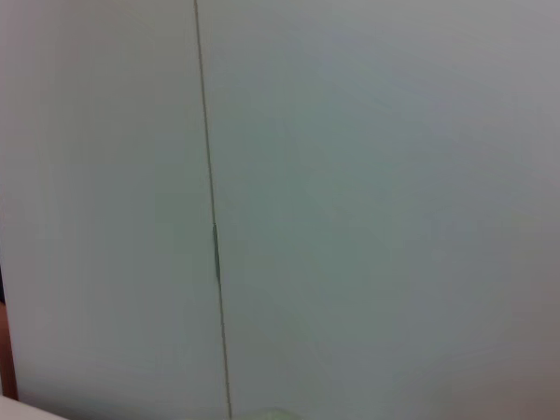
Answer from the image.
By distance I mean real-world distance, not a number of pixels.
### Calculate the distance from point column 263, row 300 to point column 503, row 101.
23.7 cm.

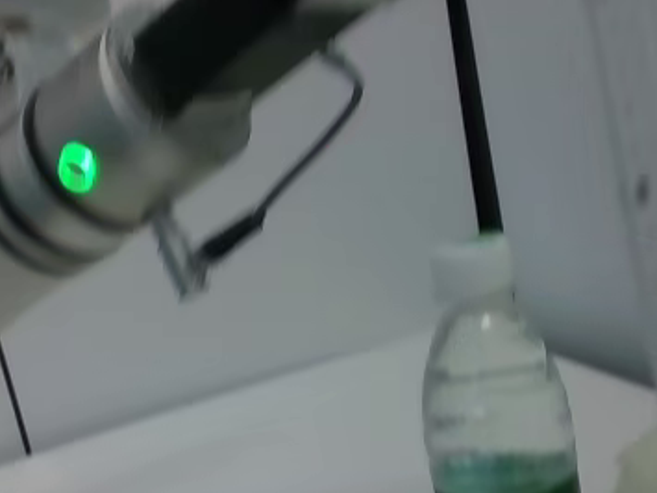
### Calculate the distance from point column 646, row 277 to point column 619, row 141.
9.3 cm.

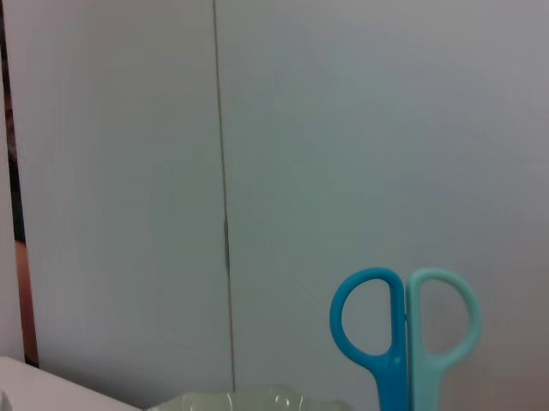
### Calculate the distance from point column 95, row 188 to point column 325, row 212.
31.9 cm.

